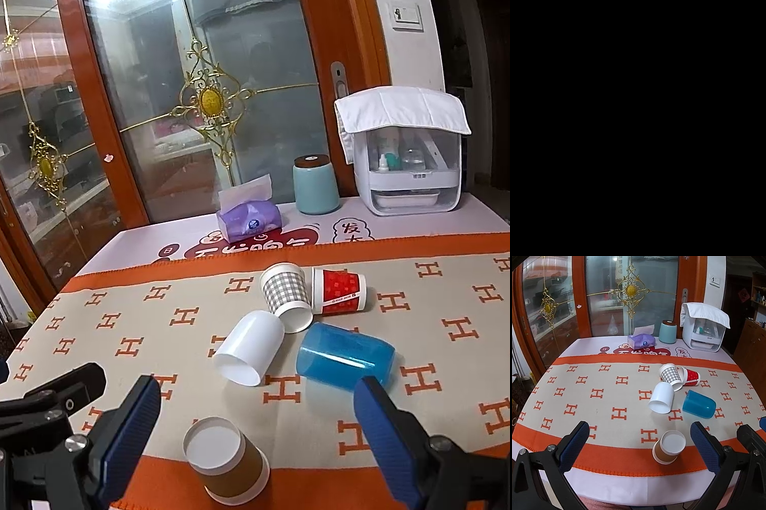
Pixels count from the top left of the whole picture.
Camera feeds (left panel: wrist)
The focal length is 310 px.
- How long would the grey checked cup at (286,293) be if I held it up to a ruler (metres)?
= 0.105
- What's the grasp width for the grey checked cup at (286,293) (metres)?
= 0.061
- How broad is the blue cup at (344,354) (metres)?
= 0.066
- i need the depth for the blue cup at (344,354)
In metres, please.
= 0.328
